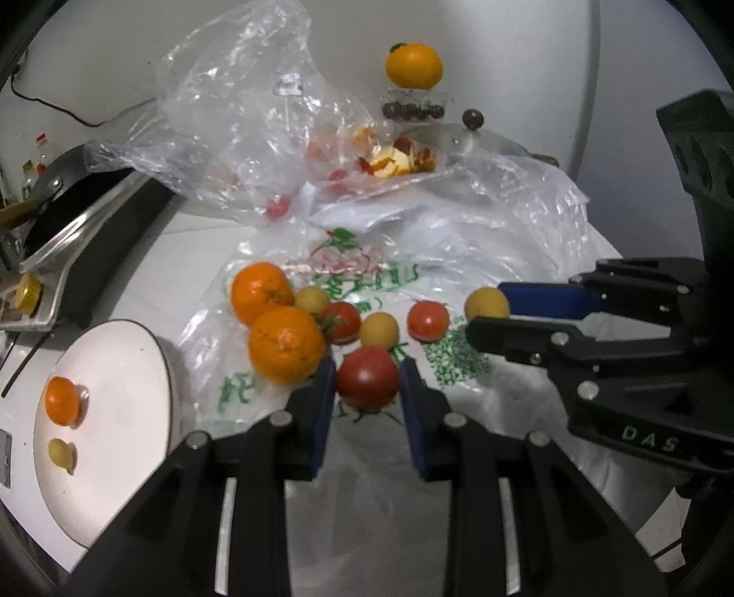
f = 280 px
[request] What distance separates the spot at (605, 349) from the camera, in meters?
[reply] 0.068 m or so.
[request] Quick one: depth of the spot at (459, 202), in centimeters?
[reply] Somewhere near 18.6 cm.
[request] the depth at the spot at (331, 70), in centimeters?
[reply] The spot at (331, 70) sits about 41.0 cm away.
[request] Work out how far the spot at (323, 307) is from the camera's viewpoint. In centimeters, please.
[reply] 18.2 cm, roughly.
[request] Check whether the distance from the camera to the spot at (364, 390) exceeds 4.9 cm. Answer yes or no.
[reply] yes
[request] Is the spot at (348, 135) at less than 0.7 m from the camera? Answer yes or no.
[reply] yes
